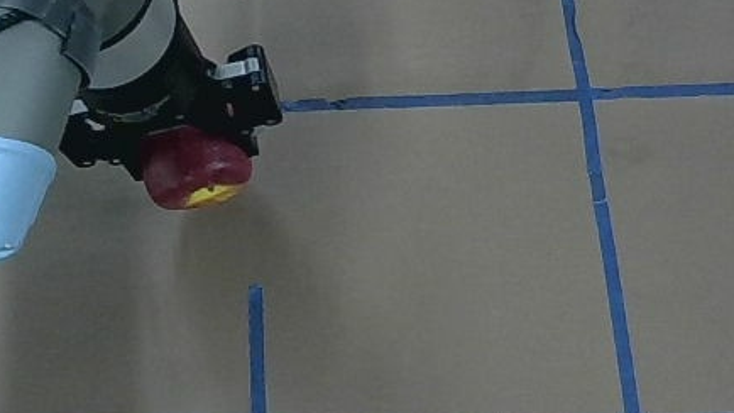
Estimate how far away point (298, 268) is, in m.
0.830
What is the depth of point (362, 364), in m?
0.800
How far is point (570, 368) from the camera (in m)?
0.793
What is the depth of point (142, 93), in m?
0.643
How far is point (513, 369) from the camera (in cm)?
79.6
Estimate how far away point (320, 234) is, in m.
0.836
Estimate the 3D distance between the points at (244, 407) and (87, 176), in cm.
20.4
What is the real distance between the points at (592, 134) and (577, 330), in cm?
14.8
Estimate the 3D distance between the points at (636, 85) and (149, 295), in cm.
38.9
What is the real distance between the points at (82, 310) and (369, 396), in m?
0.207
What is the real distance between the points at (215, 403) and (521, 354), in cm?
20.9
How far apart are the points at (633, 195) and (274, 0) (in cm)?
30.2
